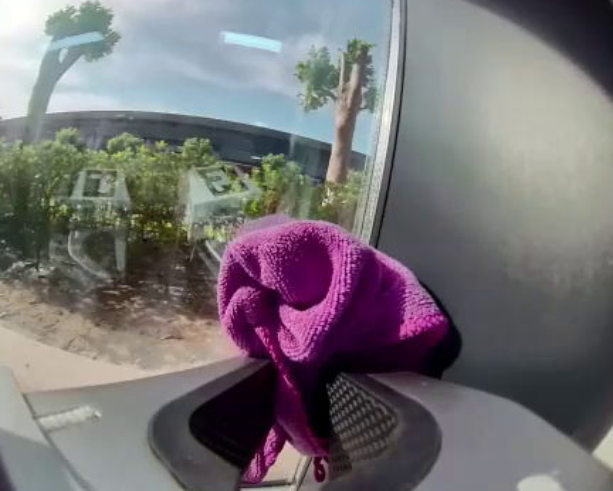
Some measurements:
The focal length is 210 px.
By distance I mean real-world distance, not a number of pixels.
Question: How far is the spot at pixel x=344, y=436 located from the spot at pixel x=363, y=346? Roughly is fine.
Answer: The segment joining the spot at pixel x=344, y=436 and the spot at pixel x=363, y=346 has a length of 4 centimeters.

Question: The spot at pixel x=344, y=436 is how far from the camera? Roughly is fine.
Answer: The spot at pixel x=344, y=436 appears at a camera distance of 6 centimeters.

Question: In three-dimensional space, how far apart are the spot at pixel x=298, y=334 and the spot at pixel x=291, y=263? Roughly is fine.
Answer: In the real scene, the spot at pixel x=298, y=334 and the spot at pixel x=291, y=263 are separated by 2 centimeters, point to point.

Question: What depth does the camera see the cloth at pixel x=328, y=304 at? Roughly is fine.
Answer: In camera coordinates, the cloth at pixel x=328, y=304 has a depth of 6 centimeters.

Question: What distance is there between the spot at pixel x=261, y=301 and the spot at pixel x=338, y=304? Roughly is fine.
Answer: The spot at pixel x=338, y=304 lies at a distance from the spot at pixel x=261, y=301 of about 3 centimeters.

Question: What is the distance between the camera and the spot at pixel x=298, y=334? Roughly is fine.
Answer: The camera depth at the spot at pixel x=298, y=334 is 7 centimeters.

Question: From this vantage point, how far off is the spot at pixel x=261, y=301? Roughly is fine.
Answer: The range from the camera to the spot at pixel x=261, y=301 is 7 centimeters.

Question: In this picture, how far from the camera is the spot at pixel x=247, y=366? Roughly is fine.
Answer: Relative to the camera, the spot at pixel x=247, y=366 sits at a depth of 7 centimeters.

